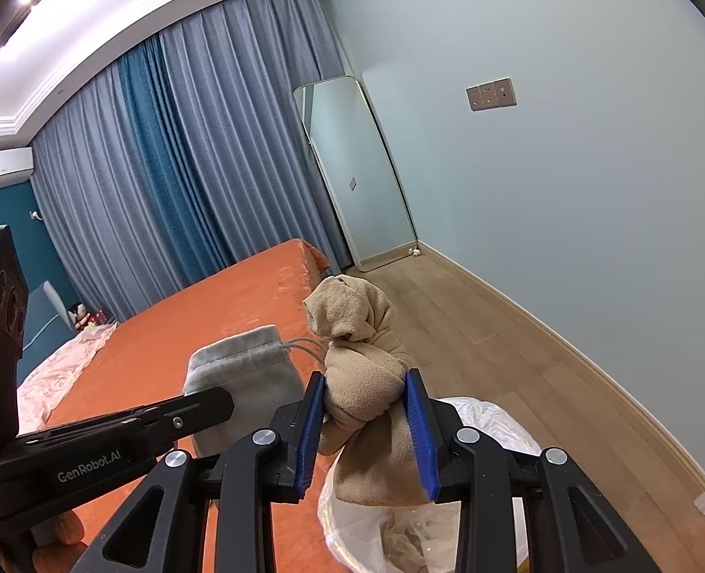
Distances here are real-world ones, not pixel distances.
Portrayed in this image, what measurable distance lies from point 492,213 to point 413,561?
46.72 inches

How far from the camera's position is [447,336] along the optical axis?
4.134 ft

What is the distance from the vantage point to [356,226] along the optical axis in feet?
7.035

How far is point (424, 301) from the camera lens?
5.144ft

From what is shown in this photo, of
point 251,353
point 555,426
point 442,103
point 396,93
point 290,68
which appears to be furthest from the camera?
point 290,68

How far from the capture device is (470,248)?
143.4cm

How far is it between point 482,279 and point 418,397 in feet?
4.823

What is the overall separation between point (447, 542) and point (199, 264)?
218.9 cm

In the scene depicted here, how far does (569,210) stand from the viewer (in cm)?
68.6

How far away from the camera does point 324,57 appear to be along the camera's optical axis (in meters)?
1.733

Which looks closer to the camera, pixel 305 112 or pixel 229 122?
pixel 229 122

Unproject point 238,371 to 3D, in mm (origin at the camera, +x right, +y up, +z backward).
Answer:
(-61, -44, -147)

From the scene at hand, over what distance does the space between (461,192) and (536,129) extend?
2.021 feet

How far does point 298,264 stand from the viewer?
1.196 meters

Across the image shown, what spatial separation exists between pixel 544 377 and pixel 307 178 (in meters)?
1.822

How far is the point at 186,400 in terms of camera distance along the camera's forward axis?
0.117 meters

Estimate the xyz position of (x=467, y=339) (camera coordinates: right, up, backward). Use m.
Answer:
(0.486, -0.219, -1.195)

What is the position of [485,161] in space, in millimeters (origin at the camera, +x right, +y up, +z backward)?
(504, 492, -1004)

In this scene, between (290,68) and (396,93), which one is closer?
(396,93)

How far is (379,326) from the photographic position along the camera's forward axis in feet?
0.428

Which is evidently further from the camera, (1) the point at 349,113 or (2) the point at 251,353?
(1) the point at 349,113

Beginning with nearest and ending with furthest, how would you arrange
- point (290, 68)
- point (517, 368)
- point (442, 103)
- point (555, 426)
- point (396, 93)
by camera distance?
point (555, 426)
point (517, 368)
point (442, 103)
point (396, 93)
point (290, 68)

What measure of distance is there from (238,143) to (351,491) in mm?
2107
